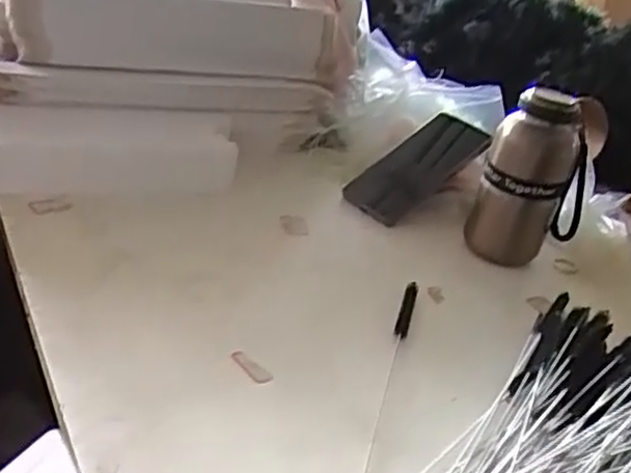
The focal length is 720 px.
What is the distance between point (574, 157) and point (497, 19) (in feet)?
1.230

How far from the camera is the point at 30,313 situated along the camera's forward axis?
0.514 meters

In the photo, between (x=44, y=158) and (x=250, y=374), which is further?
(x=44, y=158)

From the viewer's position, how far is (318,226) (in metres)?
0.682

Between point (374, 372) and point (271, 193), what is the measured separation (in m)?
0.271

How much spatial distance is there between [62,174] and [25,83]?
0.106 meters

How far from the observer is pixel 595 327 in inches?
22.04

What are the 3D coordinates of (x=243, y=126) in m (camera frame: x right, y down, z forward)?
(-0.079, -0.122, 0.788)

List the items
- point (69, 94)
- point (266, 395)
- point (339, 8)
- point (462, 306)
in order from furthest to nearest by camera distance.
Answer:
point (339, 8) → point (69, 94) → point (462, 306) → point (266, 395)

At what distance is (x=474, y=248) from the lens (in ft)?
2.201

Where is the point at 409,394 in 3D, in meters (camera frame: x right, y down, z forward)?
(0.066, 0.111, 0.506)

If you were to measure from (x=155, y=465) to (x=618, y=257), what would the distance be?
494 millimetres

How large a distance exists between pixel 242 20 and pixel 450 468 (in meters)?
0.542

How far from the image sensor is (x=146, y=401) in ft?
1.529

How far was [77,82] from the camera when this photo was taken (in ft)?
2.325

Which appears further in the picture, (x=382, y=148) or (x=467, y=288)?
(x=382, y=148)

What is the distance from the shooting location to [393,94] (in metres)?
0.833

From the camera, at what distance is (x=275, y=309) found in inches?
22.47

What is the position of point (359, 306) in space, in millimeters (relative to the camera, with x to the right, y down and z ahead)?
(35, 56, 577)

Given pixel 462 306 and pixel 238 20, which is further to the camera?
pixel 238 20

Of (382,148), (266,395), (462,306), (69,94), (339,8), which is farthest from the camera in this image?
(339,8)

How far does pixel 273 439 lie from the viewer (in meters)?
0.448

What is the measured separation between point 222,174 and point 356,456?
1.125 feet
